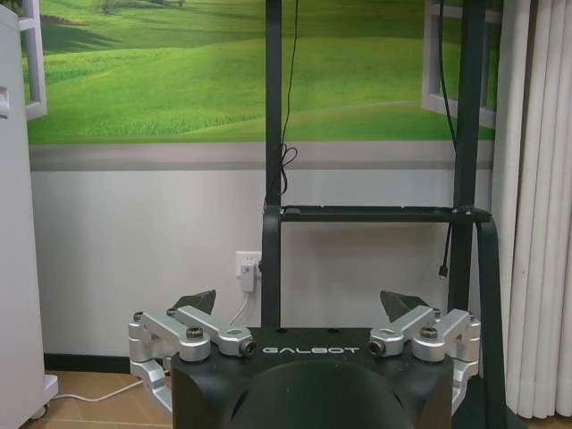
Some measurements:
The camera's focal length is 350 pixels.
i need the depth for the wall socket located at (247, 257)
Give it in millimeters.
It's roughly 1115 mm from the lens.
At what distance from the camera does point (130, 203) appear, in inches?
44.4 in.
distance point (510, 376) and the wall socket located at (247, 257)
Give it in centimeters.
It's about 81.0 cm.
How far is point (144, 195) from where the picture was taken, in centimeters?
It's 112.1 cm away.
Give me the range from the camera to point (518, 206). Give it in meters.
Roughly 0.918 m from the viewpoint.
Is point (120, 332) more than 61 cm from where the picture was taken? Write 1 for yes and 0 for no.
1
